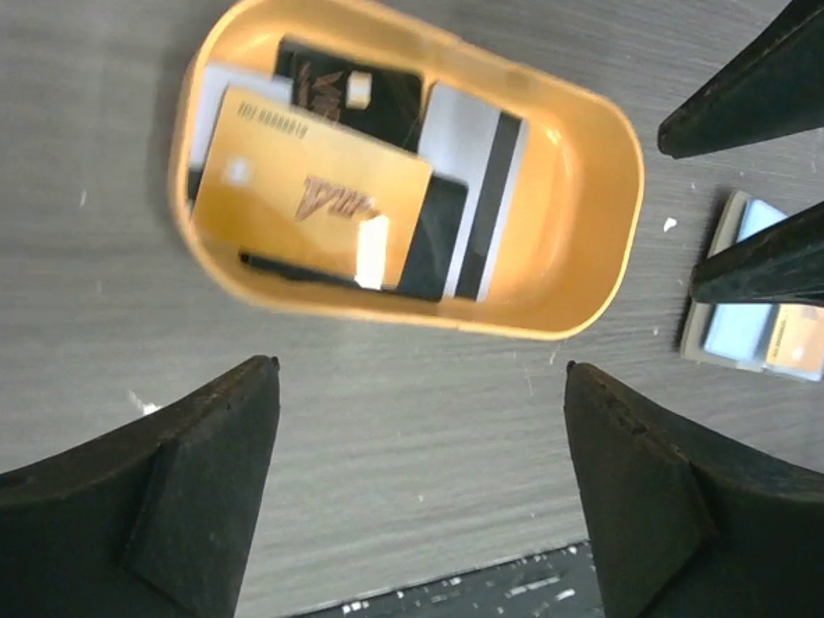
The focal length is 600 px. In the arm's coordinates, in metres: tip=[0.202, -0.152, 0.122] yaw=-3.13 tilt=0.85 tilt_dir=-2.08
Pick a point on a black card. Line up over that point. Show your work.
Black card: at (366, 96)
Going straight down, the gripper lands at: (318, 319)
Offset right in the picture ~ 0.029 m
Offset up in the picture ~ 0.081 m
Picture right, in the arm's axes = (cos(yaw), sin(yaw)) = (cos(-3.13), sin(-3.13)) = (-1.000, -0.012)
Picture up, in the arm's axes = (-sin(yaw), cos(yaw)) = (0.012, -1.000)
Move = offset right * picture right + offset up * picture up = 0.029 * (-1.000, -0.012) + 0.081 * (0.012, -1.000) = (-0.028, -0.081) m
Goal = tip + move = (0.202, -0.152) + (-0.028, -0.081) = (0.174, -0.233) m
Length of the move = sqrt((-0.028)**2 + (-0.081)**2) = 0.086 m
Already lined up (within 0.02 m)? 0.086 >= 0.02, so no
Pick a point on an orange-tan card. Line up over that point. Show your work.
Orange-tan card: at (313, 191)
Going straight down, the gripper lands at: (318, 319)
Offset right in the picture ~ 0.007 m
Offset up in the picture ~ 0.045 m
Picture right, in the arm's axes = (cos(yaw), sin(yaw)) = (cos(-3.13), sin(-3.13)) = (-1.000, -0.012)
Picture up, in the arm's axes = (-sin(yaw), cos(yaw)) = (0.012, -1.000)
Move = offset right * picture right + offset up * picture up = 0.007 * (-1.000, -0.012) + 0.045 * (0.012, -1.000) = (-0.006, -0.045) m
Goal = tip + move = (0.202, -0.152) + (-0.006, -0.045) = (0.196, -0.197) m
Length of the move = sqrt((-0.006)**2 + (-0.045)**2) = 0.045 m
Already lined up (within 0.02 m)? 0.045 >= 0.02, so no
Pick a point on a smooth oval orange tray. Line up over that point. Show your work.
Smooth oval orange tray: at (579, 184)
Going straight down, the gripper lands at: (318, 319)
Offset right in the picture ~ 0.141 m
Offset up in the picture ~ 0.048 m
Picture right, in the arm's axes = (cos(yaw), sin(yaw)) = (cos(-3.13), sin(-3.13)) = (-1.000, -0.012)
Picture up, in the arm's axes = (-sin(yaw), cos(yaw)) = (0.012, -1.000)
Move = offset right * picture right + offset up * picture up = 0.141 * (-1.000, -0.012) + 0.048 * (0.012, -1.000) = (-0.140, -0.050) m
Goal = tip + move = (0.202, -0.152) + (-0.140, -0.050) = (0.062, -0.202) m
Length of the move = sqrt((-0.140)**2 + (-0.050)**2) = 0.149 m
Already lined up (within 0.02 m)? 0.149 >= 0.02, so no
